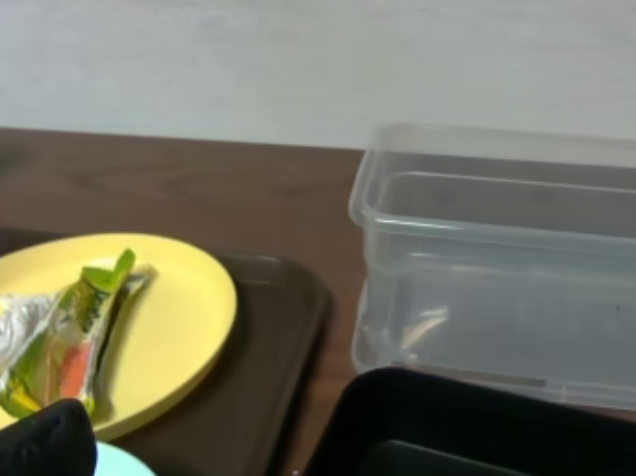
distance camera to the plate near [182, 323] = 0.38 meters.
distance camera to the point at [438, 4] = 0.53 meters.
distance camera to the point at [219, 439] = 0.31 meters.
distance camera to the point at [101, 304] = 0.39 meters.
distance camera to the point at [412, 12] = 0.54 meters.
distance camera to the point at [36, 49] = 0.63 meters.
